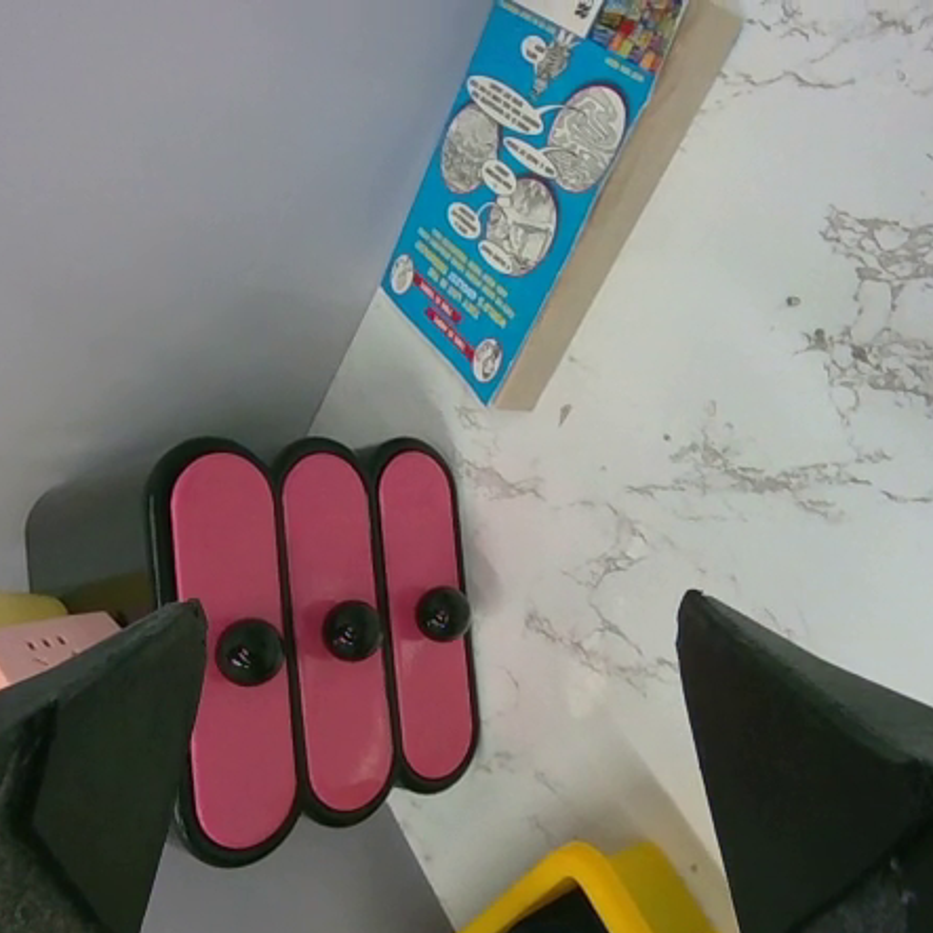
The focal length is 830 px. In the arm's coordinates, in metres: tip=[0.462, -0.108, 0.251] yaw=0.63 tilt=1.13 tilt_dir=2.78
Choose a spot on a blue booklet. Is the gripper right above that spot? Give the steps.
Blue booklet: at (559, 78)
Where the gripper would land: (924, 548)
Error right in the image ≈ -0.142 m
Error up in the image ≈ 0.214 m
Image right, in the arm's axes = (cos(yaw), sin(yaw)) = (cos(0.63), sin(0.63)) = (0.808, 0.589)
Image up, in the arm's axes = (-sin(yaw), cos(yaw)) = (-0.589, 0.808)
Move = error right · image right + error up · image up = -0.142 · (0.808, 0.589) + 0.214 · (-0.589, 0.808) = (-0.241, 0.089) m
Goal = tip + move = (0.462, -0.108) + (-0.241, 0.089) = (0.221, -0.019) m
Length of the move = √((-0.241)² + 0.089²) = 0.257 m
Lined up (within 0.02 m)? 0.257 ≥ 0.02, so no
